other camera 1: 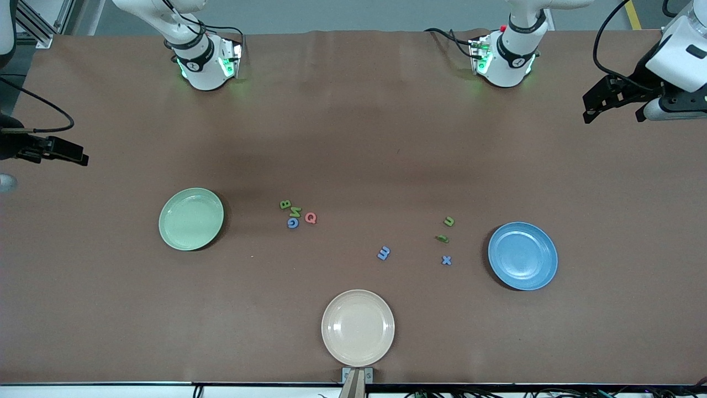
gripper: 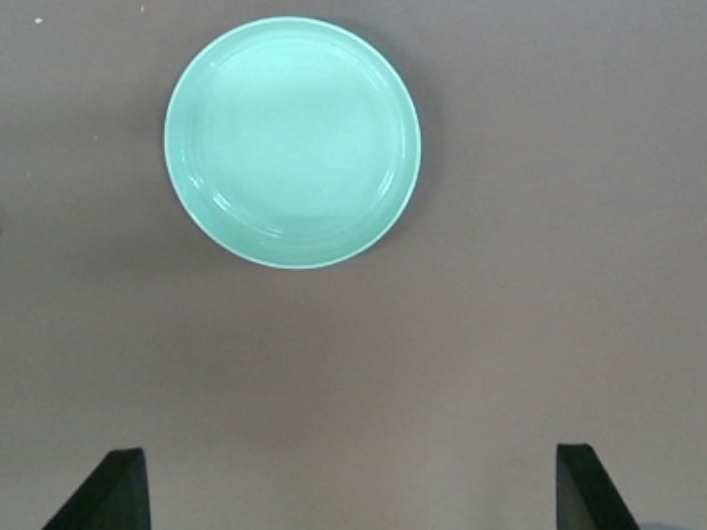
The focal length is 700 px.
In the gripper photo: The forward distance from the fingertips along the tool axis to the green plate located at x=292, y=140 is 40.3 cm.
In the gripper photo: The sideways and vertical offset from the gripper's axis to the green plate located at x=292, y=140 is 7.0 cm to the left and 6.7 cm up.
